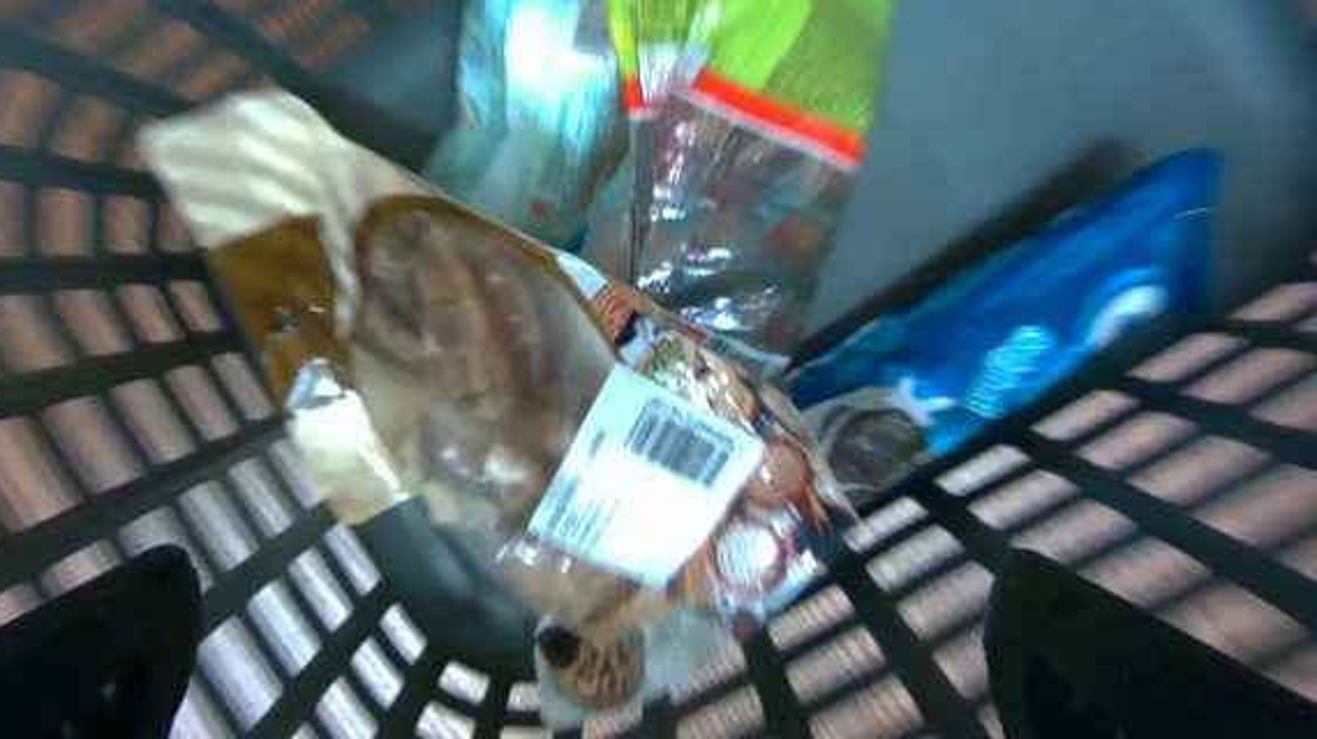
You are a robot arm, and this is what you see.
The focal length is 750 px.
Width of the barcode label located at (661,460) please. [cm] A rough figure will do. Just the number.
4
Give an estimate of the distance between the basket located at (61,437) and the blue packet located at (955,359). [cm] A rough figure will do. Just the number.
25
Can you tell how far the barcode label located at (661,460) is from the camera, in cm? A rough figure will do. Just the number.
19
